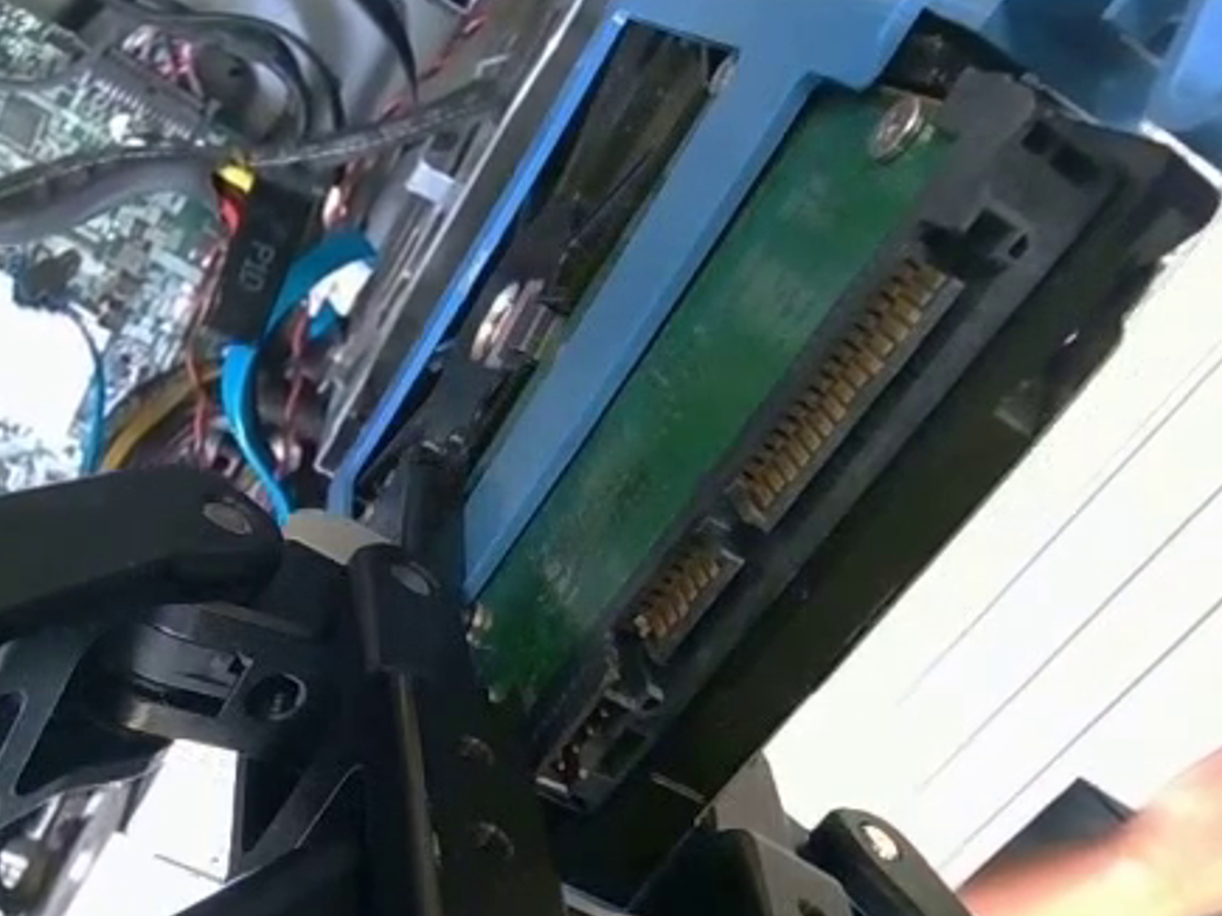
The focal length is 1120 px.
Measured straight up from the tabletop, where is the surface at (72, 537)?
259 millimeters
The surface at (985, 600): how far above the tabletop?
0 millimeters
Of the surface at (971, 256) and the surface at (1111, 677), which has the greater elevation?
the surface at (971, 256)
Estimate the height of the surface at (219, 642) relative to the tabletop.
258 millimeters
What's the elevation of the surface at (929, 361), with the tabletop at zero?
262 millimeters
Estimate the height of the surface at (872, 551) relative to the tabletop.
265 millimeters
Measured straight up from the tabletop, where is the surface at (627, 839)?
263 millimeters
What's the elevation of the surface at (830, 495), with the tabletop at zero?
262 millimeters
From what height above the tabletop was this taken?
345 millimeters
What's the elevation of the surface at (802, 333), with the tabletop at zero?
251 millimeters
